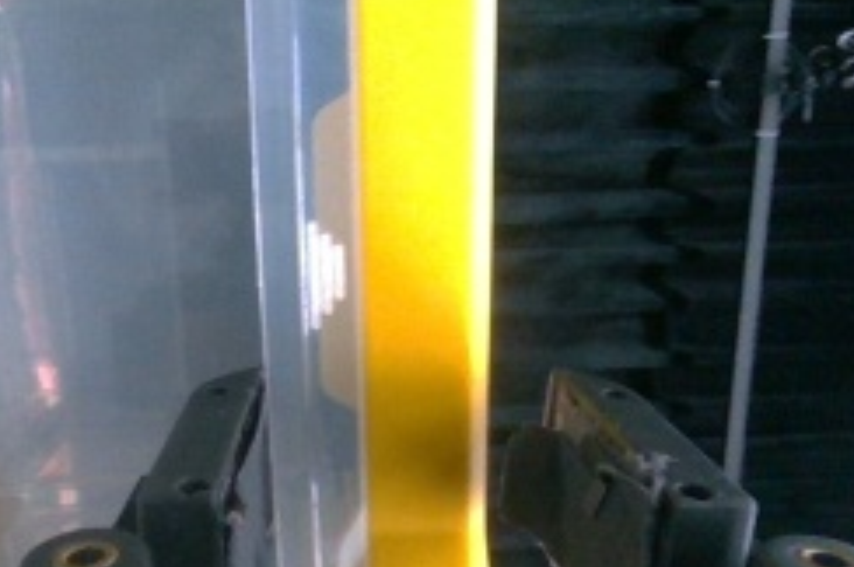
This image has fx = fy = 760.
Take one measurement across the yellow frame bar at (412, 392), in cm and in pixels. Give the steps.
Actual span: about 1.6 cm
Endpoints: (369, 392), (484, 392)
Span in pixels = 484 - 369 = 115 px
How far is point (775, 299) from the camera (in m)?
2.119
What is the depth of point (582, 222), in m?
2.074
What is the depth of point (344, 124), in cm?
9.4
